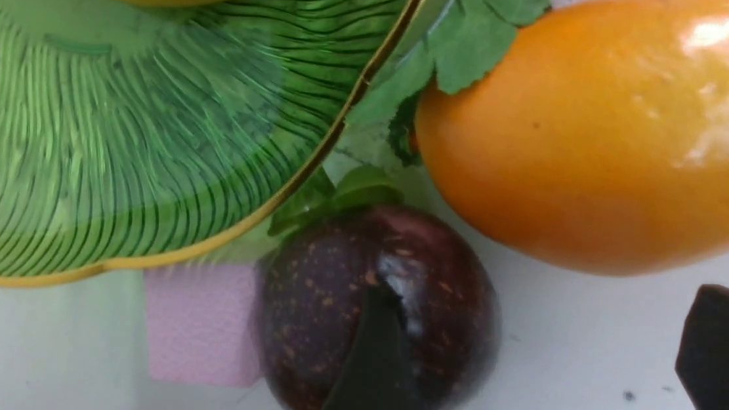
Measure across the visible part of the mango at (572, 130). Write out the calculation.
True size ≈ 5.8 cm
Endpoints: (572, 5), (572, 269)
Size in the image = 269 - 5 = 264 px
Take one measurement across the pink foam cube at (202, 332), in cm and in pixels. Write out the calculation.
True size ≈ 3.5 cm
Endpoints: (201, 265), (203, 383)
Size in the image = sqrt((203 - 201)^2 + (383 - 265)^2) = 118 px
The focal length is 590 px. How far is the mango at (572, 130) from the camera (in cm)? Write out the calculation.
Depth = focal length * true size / size in the image = 590 * 5.8 / 264 = 13.0 cm
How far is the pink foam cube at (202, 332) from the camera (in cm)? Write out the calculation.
Depth = focal length * true size / size in the image = 590 * 3.5 / 118 = 17.5 cm
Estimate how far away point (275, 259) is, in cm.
14.9
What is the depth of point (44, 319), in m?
0.228
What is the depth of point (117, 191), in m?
0.190
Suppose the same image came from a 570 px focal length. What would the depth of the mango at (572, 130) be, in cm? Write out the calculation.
Depth = focal length * true size / size in the image = 570 * 5.8 / 264 = 12.5 cm
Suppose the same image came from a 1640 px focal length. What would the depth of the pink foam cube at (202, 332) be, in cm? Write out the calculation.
Depth = focal length * true size / size in the image = 1640 * 3.5 / 118 = 48.6 cm
